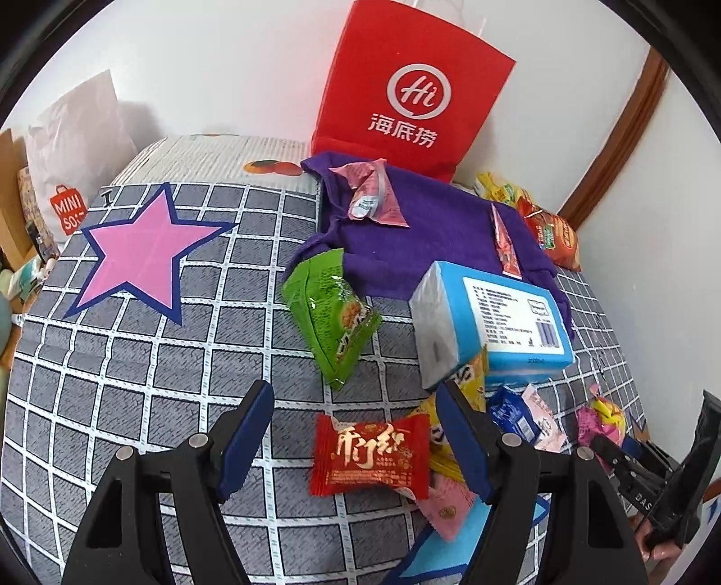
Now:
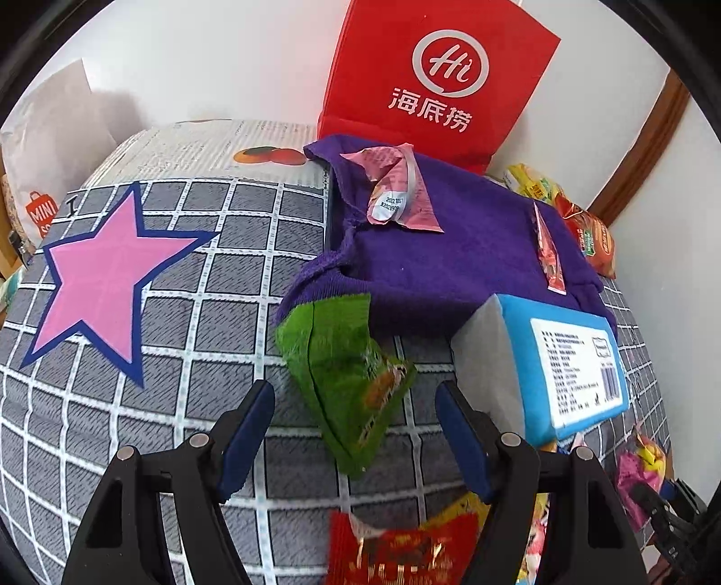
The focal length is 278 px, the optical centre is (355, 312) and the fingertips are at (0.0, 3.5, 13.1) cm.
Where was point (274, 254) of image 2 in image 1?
[280, 239]
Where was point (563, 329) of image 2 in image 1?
[495, 288]
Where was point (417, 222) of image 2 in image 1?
[387, 219]
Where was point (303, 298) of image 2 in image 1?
[301, 260]
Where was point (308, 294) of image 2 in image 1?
[305, 258]
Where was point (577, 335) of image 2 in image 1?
[511, 295]
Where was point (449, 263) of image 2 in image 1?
[414, 250]
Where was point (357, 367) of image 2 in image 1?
[335, 292]
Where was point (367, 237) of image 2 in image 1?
[349, 230]
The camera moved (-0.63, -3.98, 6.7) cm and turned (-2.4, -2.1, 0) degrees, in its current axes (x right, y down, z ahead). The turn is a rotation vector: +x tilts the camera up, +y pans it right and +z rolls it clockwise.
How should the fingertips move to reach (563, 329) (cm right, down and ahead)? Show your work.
In image 1: (495, 288)
Lens distortion: too large to triangulate
Depth by eye ≈ 14.0 cm
Right of the camera ≈ 13.2 cm
Down from the camera ≈ 1.1 cm
Offset = (right, down, depth) − fingertips = (13.2, 1.1, 14.0) − (0.0, 3.5, 13.1) = (13.2, -2.4, 0.9) cm
Would the fingertips close on that exact spot? no
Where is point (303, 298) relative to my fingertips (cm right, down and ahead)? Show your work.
In image 1: (301, 260)
Lens distortion: small
With the camera's turn undone = (301, 260) rotated by (2.4, 2.1, 0) degrees = (311, 248)
Disparity in y = 248 − 298 = -50 px
Pixels from centre = 248 − 312 = -64 px
Depth = (focal length × move down − pixels from centre × move ahead) / disparity = (278 × (-3.98) − (-64) × 6.7) / (-50) = (-1106.44 − (-428.8)) / (-50) = -677.64 / (-50) = 13.6 cm
Right of the camera = (x − centre x) × depth / focal length = (303 − 355) × 13.6 / 278 = -2.5 cm
Down from the camera = (y − centre y) × depth / focal length = (298 − 312) × 13.6 / 278 = -0.7 cm
Offset = (right, down, depth) − fingertips = (-2.5, -0.7, 13.6) − (0.0, 3.5, 13.1) = (-2.5, -4.2, 0.5) cm
Would the fingertips close on that exact spot? no
